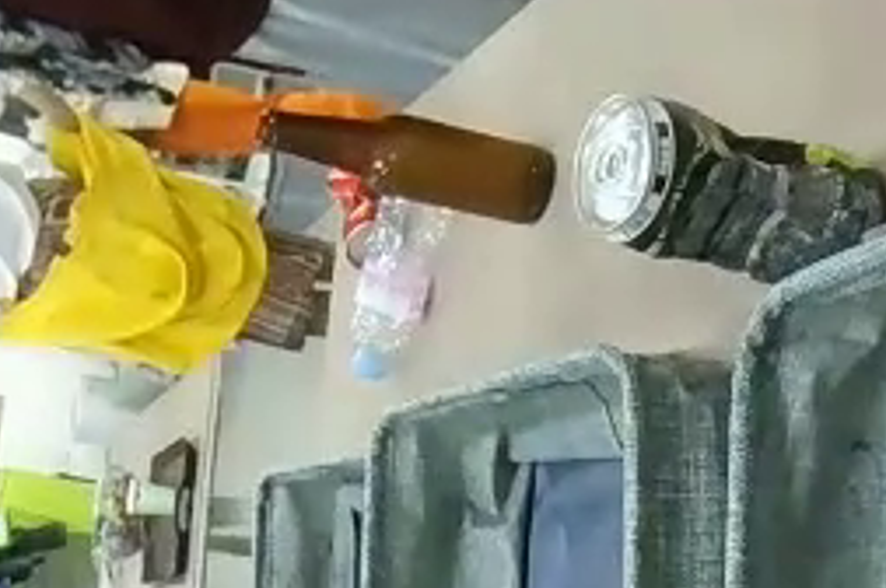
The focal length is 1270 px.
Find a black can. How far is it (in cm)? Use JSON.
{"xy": [712, 183], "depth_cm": 46.1}
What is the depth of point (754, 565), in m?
0.451
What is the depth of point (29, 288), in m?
2.370
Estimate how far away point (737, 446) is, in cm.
45.5
